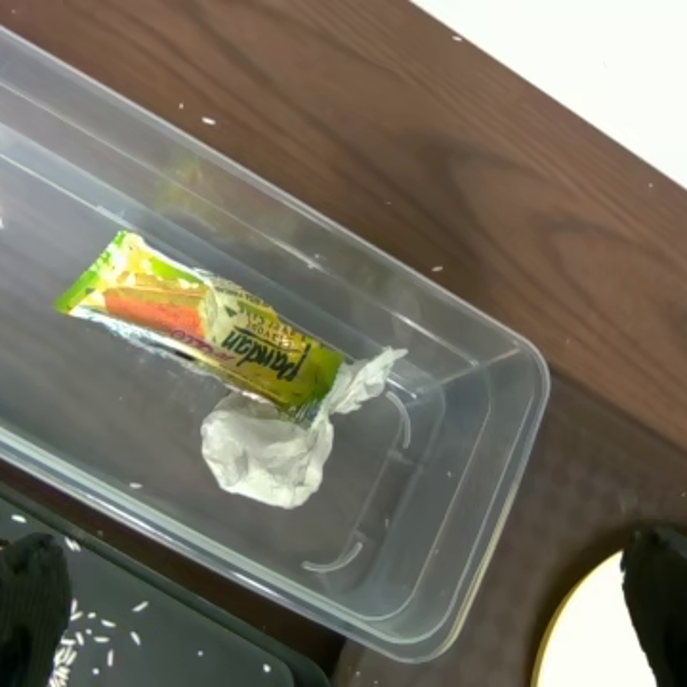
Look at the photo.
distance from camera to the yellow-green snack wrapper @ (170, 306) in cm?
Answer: 30.1 cm
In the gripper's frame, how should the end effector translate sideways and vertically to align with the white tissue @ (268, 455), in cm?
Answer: left 3.3 cm; down 9.9 cm
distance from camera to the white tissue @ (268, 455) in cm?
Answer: 28.5 cm
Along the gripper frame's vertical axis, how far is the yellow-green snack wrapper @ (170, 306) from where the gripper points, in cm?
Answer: down 4.3 cm
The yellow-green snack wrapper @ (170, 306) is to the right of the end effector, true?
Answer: no
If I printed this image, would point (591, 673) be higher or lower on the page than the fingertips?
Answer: lower
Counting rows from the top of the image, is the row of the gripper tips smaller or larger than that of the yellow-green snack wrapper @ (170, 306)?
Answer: larger
